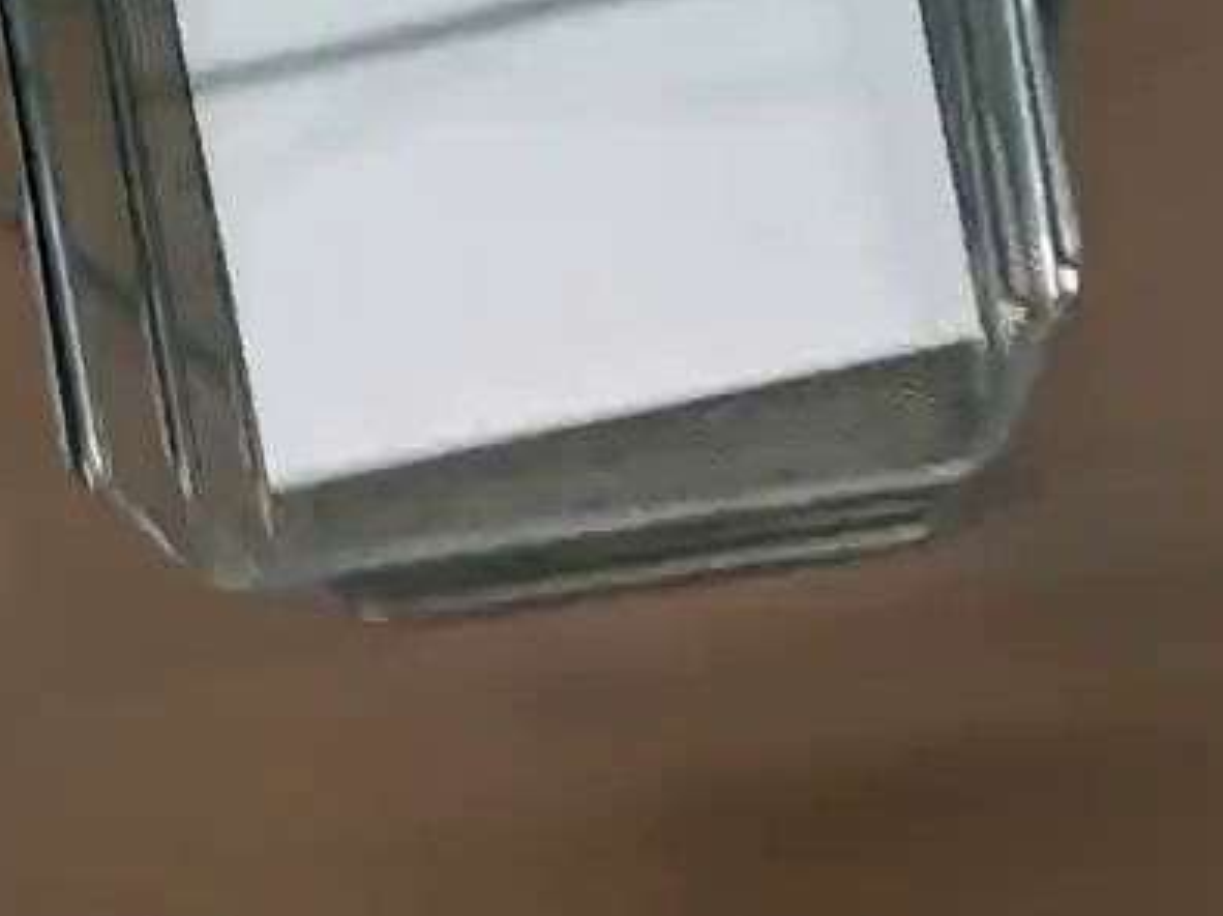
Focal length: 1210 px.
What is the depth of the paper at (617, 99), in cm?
35.0
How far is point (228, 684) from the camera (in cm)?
54.4
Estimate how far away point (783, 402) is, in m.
0.343
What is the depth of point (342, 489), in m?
0.376
